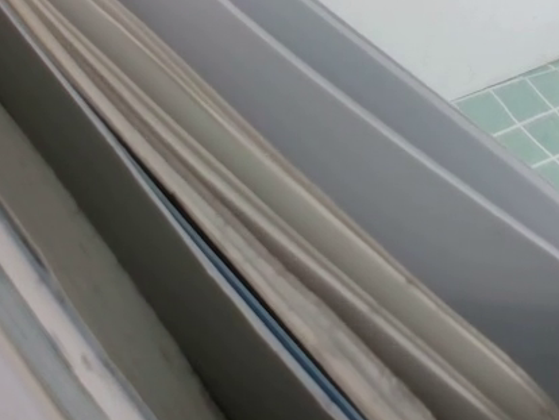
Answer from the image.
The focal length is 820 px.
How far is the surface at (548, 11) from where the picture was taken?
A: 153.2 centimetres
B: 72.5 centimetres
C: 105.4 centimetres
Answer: B
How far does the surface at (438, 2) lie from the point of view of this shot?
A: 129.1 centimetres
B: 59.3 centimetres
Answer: B
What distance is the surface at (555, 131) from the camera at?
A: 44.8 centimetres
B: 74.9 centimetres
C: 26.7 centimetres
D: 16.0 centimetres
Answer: B
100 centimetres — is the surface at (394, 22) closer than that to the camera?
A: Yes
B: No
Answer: A
